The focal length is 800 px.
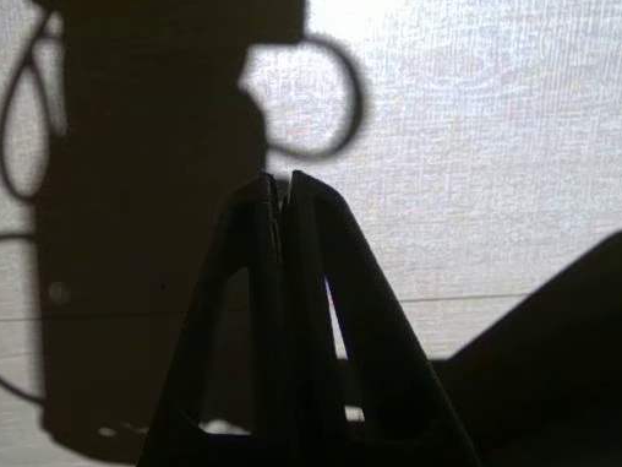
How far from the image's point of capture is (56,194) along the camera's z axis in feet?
1.482

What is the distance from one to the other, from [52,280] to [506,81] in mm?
287

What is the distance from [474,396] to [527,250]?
0.105 meters

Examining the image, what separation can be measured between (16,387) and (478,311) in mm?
299

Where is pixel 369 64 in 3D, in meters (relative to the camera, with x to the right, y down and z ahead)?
(0.030, -0.092, 0.440)

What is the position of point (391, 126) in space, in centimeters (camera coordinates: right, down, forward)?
(4.3, -6.0, 45.6)

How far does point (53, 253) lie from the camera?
466 mm

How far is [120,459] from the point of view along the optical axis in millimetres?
530

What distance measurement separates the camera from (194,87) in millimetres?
435

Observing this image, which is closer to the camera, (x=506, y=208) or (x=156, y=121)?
(x=156, y=121)

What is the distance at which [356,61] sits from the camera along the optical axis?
1.441 ft

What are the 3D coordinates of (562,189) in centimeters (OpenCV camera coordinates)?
(14.2, -2.6, 48.0)

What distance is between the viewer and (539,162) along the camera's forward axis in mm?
472

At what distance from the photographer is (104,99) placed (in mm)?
432

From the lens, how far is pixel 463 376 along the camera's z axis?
52.7 cm

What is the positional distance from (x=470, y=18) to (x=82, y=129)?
0.720ft

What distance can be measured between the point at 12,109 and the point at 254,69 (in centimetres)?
13.7

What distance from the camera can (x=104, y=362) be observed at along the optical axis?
1.638ft

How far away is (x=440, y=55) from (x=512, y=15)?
0.042 meters
